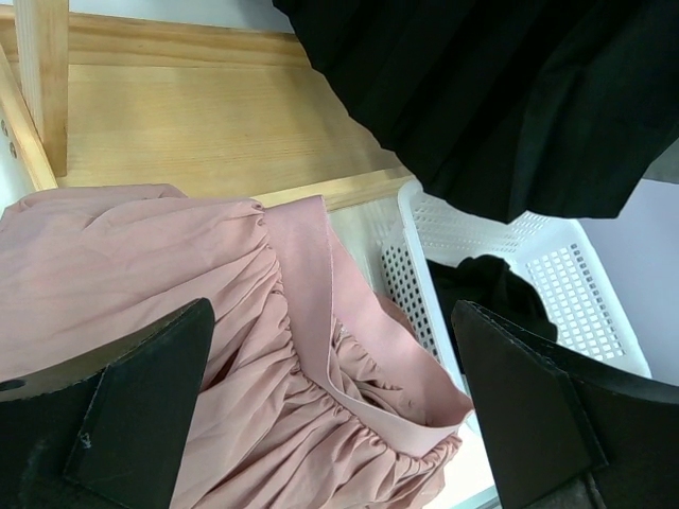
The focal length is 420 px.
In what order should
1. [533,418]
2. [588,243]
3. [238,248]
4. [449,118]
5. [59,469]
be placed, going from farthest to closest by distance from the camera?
[588,243]
[449,118]
[238,248]
[533,418]
[59,469]

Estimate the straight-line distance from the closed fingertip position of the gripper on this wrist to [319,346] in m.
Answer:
0.133

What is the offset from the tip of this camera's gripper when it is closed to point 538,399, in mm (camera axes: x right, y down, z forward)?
(45, 11, -60)

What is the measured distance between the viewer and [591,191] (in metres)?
0.333

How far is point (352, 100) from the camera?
46.2 cm

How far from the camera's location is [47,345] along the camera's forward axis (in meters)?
0.213

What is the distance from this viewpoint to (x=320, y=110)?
569 millimetres

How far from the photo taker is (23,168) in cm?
30.8

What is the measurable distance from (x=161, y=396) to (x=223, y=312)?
0.151 metres

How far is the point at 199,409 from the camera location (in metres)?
0.244

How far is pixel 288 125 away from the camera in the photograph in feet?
1.722

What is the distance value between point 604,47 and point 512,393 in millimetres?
271

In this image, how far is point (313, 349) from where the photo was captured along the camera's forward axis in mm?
278

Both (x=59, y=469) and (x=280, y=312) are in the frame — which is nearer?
(x=59, y=469)

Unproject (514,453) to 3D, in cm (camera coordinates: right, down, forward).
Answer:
(4.3, 4.8, 10.1)

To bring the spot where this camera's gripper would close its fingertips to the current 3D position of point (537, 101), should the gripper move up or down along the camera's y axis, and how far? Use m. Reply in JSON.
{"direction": "up", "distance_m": 0.135}

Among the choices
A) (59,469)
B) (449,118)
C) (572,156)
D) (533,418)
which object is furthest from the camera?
(449,118)

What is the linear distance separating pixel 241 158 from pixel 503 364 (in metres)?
0.414

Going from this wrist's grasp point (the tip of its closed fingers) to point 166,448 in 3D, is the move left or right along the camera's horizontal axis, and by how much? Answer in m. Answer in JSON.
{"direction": "left", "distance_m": 0.044}

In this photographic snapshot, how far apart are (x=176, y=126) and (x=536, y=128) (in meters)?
0.350

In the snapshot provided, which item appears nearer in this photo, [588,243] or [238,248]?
[238,248]

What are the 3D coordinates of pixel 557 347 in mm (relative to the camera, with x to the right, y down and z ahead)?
(52, 22, 99)

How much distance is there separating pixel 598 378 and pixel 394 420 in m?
0.213

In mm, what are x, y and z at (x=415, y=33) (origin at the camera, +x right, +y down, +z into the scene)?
(68, -207, 378)

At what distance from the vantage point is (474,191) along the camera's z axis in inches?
15.05

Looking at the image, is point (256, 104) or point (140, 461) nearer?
point (140, 461)

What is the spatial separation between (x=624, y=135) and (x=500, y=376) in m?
0.273
